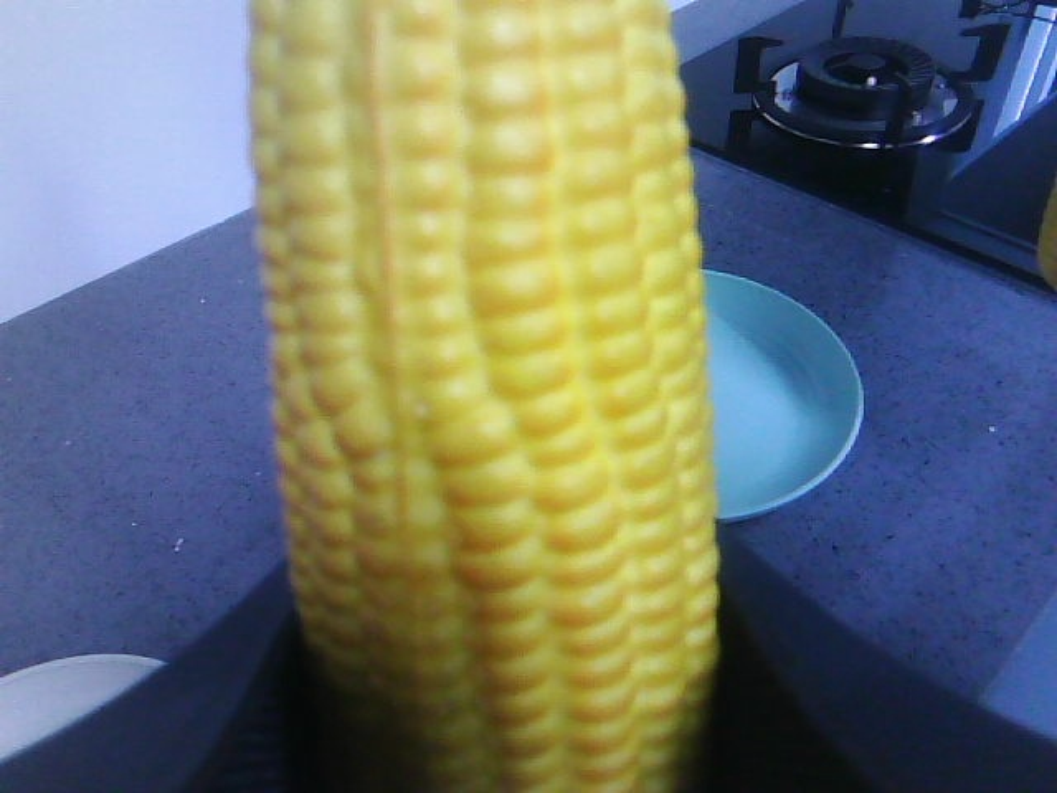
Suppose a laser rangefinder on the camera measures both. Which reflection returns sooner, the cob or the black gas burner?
the cob
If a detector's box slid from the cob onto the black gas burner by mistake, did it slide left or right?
right
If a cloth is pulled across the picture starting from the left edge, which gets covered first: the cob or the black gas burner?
the cob
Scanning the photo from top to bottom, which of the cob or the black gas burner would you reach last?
the cob
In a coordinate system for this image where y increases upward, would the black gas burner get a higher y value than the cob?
yes
